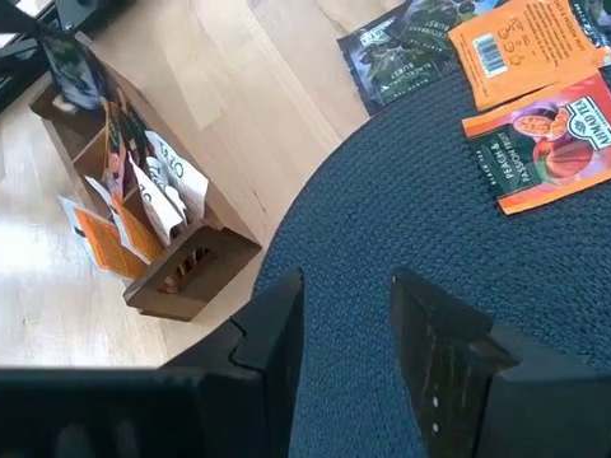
### camera distance: the point at (213, 108) less than the point at (527, 218)? Write 1 for yes and 0 for no.
0

### Which has the larger depth value, the point at (299, 70) or the point at (579, 29)?
the point at (299, 70)

### Find the distance between the point at (349, 429) and the camera. Report lengths in cm.
~23.0 centimetres

### Is the point at (50, 290) less than 57 centimetres away from where the picture was taken? Write 1 for yes and 0 for no.
1

### Estimate the distance from the camera to the point at (290, 69). Report lengths in cm.
~33.3 centimetres

### How much is the distance from the point at (527, 218) to the point at (299, 70)? Report lengths in cm.
~20.3 centimetres

